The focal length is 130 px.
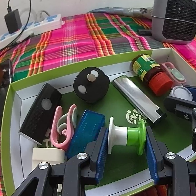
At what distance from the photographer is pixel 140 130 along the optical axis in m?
0.100

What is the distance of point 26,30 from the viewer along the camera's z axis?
0.292 metres

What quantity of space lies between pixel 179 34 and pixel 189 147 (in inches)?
8.88

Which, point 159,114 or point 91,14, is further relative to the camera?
point 91,14

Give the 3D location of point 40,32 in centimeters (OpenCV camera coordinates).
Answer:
(-16.9, -17.7, 30.7)

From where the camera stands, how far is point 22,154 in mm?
122

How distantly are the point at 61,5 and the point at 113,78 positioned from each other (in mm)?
381

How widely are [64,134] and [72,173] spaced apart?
0.057m

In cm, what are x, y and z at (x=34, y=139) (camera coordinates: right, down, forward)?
(-6.5, 4.0, 11.5)

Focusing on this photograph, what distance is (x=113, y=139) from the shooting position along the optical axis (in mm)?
100

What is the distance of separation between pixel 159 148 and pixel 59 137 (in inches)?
3.64

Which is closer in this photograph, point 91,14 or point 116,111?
point 116,111

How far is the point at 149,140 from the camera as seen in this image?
91 millimetres

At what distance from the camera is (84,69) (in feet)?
0.509

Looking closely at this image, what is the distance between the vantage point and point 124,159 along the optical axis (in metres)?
0.114

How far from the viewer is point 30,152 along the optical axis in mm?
123

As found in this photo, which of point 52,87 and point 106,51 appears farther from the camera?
point 106,51

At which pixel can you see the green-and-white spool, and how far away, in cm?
[127, 138], 9.9 cm
